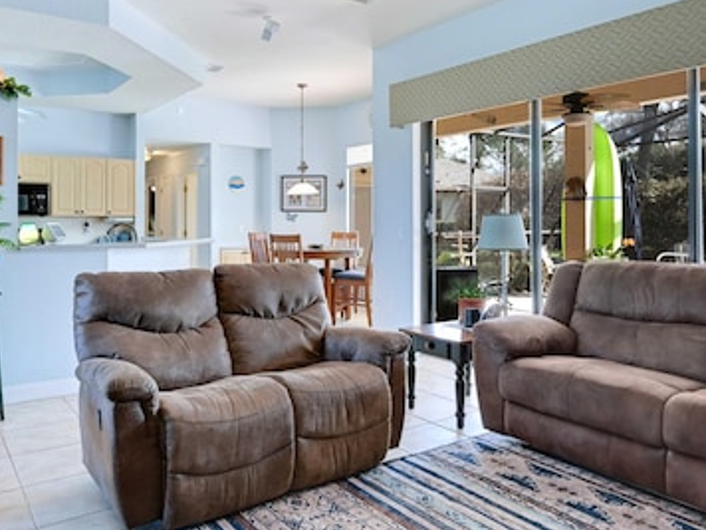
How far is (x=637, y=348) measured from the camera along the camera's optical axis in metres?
3.28

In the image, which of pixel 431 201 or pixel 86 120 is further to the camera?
pixel 86 120

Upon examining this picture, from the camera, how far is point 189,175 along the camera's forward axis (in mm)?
9068

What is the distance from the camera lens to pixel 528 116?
15.5 ft

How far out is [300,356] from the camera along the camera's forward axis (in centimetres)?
322

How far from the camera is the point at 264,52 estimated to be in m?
5.79

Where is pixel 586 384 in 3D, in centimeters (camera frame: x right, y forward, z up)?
(107, 296, -54)

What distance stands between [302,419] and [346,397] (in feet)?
0.78

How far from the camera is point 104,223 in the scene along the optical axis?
8181 millimetres

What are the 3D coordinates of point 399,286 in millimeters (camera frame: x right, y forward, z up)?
(408, 5570, -184)

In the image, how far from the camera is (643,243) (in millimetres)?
4163

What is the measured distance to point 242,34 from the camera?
518cm

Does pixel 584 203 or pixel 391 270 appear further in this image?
pixel 391 270

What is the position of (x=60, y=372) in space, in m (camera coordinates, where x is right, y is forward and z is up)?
(-2.08, 4.28, -0.75)

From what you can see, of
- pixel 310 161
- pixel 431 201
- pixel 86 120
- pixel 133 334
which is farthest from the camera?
pixel 310 161

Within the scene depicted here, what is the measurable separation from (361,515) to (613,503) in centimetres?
108

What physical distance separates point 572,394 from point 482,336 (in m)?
0.58

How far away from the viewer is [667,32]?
3.54m

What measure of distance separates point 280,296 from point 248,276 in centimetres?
20

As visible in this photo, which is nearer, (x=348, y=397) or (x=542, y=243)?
(x=348, y=397)

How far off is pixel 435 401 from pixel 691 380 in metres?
1.61

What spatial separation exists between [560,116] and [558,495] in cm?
280

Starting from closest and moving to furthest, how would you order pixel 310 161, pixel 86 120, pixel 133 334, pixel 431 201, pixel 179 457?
1. pixel 179 457
2. pixel 133 334
3. pixel 431 201
4. pixel 86 120
5. pixel 310 161
